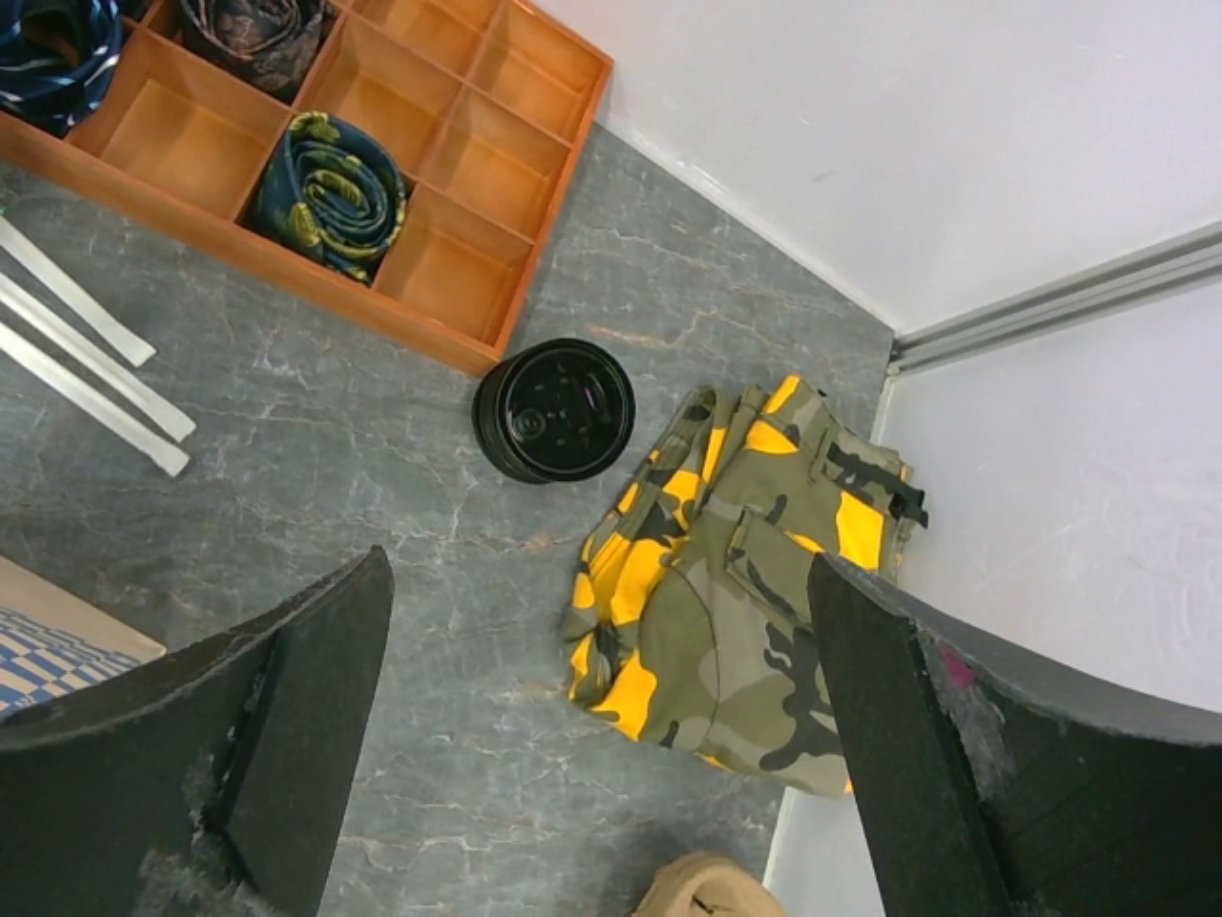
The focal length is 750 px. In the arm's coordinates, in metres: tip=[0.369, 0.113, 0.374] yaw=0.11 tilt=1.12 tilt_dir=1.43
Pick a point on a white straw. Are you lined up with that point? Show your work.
White straw: pixel (134, 348)
Spot straight below the gripper: (344, 595)
Error right in the image ≈ -0.125 m
Error up in the image ≈ 0.141 m
Image right, in the arm's axes = (cos(yaw), sin(yaw)) = (cos(0.11), sin(0.11)) = (0.994, 0.110)
Image up, in the arm's axes = (-sin(yaw), cos(yaw)) = (-0.110, 0.994)
Move = error right × image right + error up × image up = -0.125 × (0.994, 0.110) + 0.141 × (-0.110, 0.994) = (-0.140, 0.126) m
Goal = tip + move = (0.369, 0.113) + (-0.140, 0.126) = (0.229, 0.239) m
Length of the move = √((-0.140)² + 0.126²) = 0.188 m
Lined up (within 0.02 m)? 0.188 ≥ 0.02, so no
